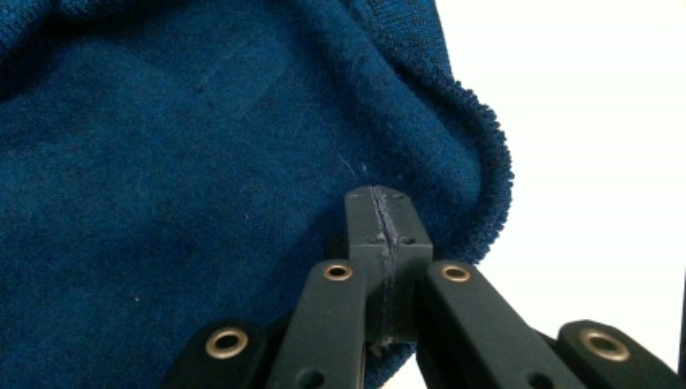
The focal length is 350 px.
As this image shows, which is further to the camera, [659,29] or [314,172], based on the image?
[659,29]

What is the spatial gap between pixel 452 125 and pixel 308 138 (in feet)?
0.170

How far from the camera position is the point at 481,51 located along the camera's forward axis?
15.0 cm

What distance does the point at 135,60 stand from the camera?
12.3 centimetres

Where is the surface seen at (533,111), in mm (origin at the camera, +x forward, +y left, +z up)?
(144, -78, 35)

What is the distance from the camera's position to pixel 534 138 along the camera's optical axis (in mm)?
140

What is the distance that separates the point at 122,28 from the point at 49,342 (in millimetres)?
101

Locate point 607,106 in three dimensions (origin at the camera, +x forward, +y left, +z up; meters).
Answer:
(0.152, -0.115, 0.039)

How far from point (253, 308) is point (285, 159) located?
1.99 inches

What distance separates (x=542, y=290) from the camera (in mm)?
121

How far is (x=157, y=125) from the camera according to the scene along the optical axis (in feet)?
0.383

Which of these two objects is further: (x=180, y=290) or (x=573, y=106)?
(x=573, y=106)

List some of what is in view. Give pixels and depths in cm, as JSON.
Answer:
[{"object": "cloth", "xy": [203, 162], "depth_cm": 11.5}]

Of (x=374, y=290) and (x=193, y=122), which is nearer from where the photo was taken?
(x=374, y=290)

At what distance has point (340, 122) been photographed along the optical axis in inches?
5.12

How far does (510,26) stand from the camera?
0.158 m

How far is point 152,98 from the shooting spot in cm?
11.8

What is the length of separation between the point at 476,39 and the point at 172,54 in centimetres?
12.4
